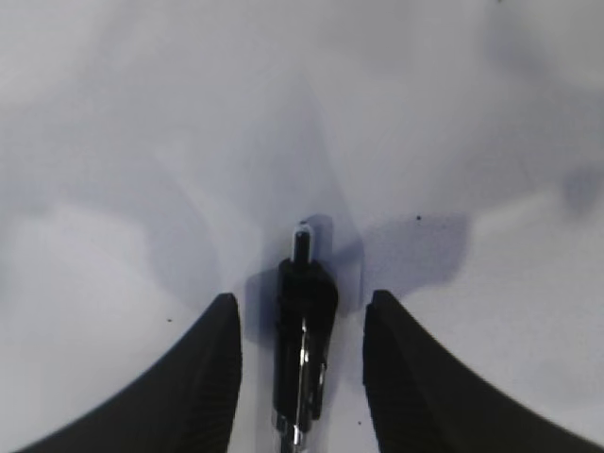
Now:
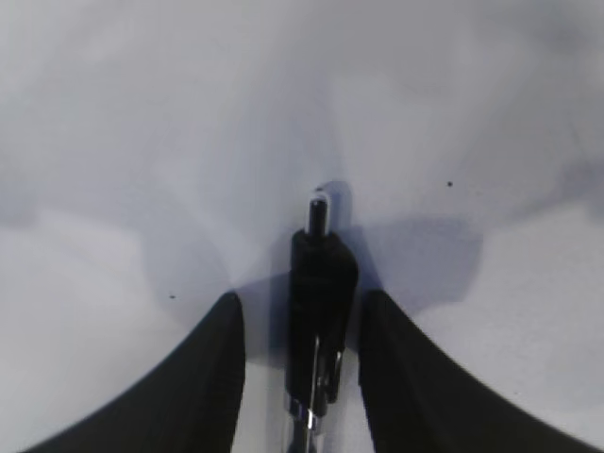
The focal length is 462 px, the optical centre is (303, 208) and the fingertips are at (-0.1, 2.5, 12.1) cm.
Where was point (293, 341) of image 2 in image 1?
[279, 359]
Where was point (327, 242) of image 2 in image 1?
[309, 270]
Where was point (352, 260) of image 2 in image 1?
[332, 285]
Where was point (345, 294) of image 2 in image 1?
[328, 315]
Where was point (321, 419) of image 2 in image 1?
[306, 434]
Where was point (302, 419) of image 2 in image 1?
[288, 435]
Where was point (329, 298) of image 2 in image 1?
[312, 320]
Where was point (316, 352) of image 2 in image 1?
[301, 372]
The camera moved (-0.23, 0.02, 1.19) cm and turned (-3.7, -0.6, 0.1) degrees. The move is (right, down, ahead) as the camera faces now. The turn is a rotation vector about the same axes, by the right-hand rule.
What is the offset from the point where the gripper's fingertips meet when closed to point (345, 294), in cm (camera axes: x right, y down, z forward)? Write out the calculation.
Same point in image 1: (328, 315)
Lens distortion: small
Corrected for the turn = (328, 315) rotated by (3.7, 0.6, -0.1) degrees = (333, 284)
Parallax in x = 333 - 345 = -12 px
Pixels from centre = 333 - 303 = 30 px
Depth = (focal length × move right - pixels from centre × move ahead) / parallax = (462 × (-0.23) - 30 × 1.19) / (-12) = (-106.26 - 35.7) / (-12) = -141.96 / (-12) = 11.8 cm
Right of the camera = (x - centre x) × depth / focal length = (345 - 303) × 11.8 / 462 = 1.1 cm
Down from the camera = (y - centre y) × depth / focal length = (294 - 208) × 11.8 / 462 = 2.2 cm
From the fingertips = (right, down, depth) - fingertips = (1.1, 2.2, 11.8) - (-0.1, 2.5, 12.1) = (1.2, -0.3, -0.3) cm
Would the fingertips close on that exact spot? yes
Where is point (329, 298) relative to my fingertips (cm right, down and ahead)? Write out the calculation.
Same point in image 1: (312, 320)
Lens distortion: small
Corrected for the turn = (312, 320) rotated by (3.7, 0.6, -0.1) degrees = (317, 289)
Parallax in x = 317 - 329 = -12 px
Pixels from centre = 317 - 303 = 14 px
Depth = (focal length × move right - pixels from centre × move ahead) / parallax = (462 × (-0.23) - 14 × 1.19) / (-12) = (-106.26 - 16.66) / (-12) = -122.92 / (-12) = 10.2 cm
Right of the camera = (x - centre x) × depth / focal length = (329 - 303) × 10.2 / 462 = 0.6 cm
Down from the camera = (y - centre y) × depth / focal length = (298 - 208) × 10.2 / 462 = 2.0 cm
From the fingertips = (right, down, depth) - fingertips = (0.6, 2.0, 10.2) - (-0.1, 2.5, 12.1) = (0.7, -0.5, -1.9) cm
Would the fingertips close on that exact spot? maybe
